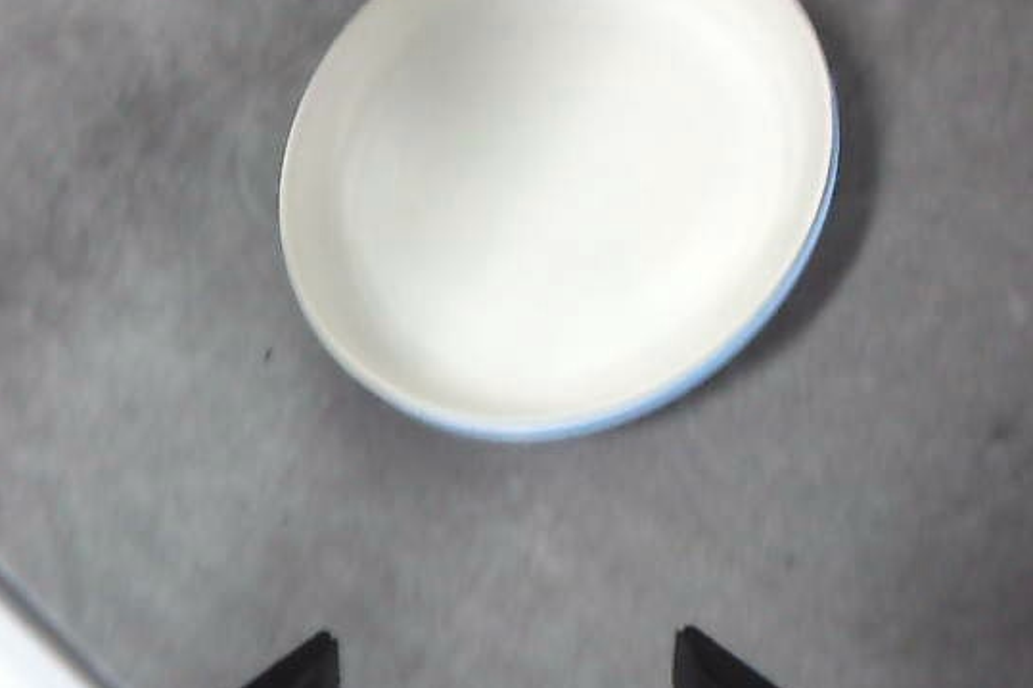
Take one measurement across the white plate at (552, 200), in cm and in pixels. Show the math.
Actual size ≈ 20.1 cm
Edge pixels: (280, 217), (823, 217)
Size in pixels = 823 − 280 = 543 px
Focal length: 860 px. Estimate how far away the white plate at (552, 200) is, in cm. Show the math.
Depth = focal length × actual size ÷ size in pixels = 860 × 20.1 ÷ 543 = 31.8 cm
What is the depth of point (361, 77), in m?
0.356
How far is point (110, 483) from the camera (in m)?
0.388
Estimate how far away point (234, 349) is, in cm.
38.2
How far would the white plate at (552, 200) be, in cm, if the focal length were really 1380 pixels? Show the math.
Depth = focal length × actual size ÷ size in pixels = 1380 × 20.1 ÷ 543 = 51.1 cm
